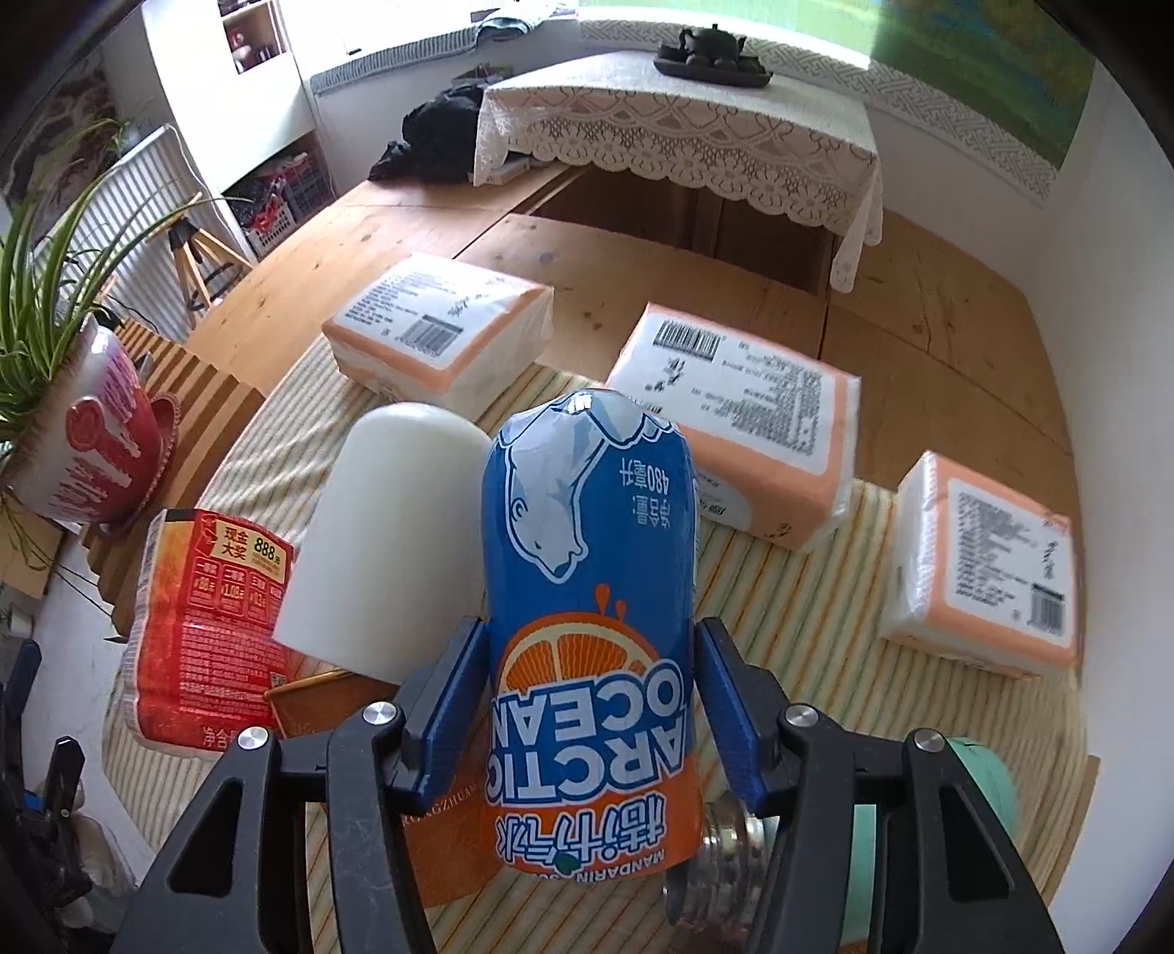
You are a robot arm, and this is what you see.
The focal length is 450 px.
Q: Need to know the nearer one: the blue-and-orange Arctic Ocean cup at (588, 588) or the white cup at (397, 544).
A: The blue-and-orange Arctic Ocean cup
Q: For a 7cm opening, is the blue-and-orange Arctic Ocean cup at (588, 588) narrow enough?
A: Yes
